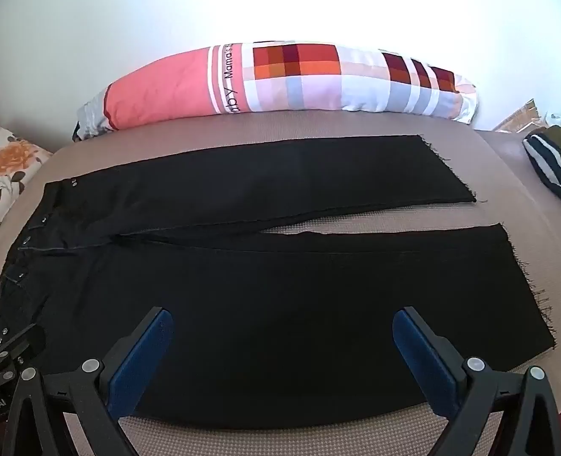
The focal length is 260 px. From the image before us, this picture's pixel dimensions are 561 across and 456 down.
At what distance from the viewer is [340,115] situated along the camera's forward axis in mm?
515

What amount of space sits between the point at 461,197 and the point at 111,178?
58.3 cm

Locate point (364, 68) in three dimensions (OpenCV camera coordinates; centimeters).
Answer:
(16.8, -32.5, 44.0)

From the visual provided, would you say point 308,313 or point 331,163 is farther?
point 331,163

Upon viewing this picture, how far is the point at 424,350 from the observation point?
0.074 metres

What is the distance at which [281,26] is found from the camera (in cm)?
45.3

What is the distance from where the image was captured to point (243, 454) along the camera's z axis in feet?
0.465

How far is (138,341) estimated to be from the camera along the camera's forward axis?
0.078 m

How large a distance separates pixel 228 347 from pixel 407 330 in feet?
0.548

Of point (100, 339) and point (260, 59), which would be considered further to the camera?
point (260, 59)

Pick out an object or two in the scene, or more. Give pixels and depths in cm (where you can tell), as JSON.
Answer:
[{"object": "hem", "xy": [526, 288]}, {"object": "long pillow", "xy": [284, 80], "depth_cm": 46.0}, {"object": "bed", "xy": [305, 454], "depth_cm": 14.2}]

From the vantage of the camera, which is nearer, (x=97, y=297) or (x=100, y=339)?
(x=100, y=339)

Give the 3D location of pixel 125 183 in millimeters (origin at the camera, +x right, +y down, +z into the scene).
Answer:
(-256, -74, 375)

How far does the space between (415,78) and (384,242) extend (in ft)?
1.385

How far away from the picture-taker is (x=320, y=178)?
357mm

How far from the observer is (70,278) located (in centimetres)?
25.2

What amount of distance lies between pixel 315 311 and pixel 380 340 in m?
0.066

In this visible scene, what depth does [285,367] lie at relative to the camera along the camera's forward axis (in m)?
0.195
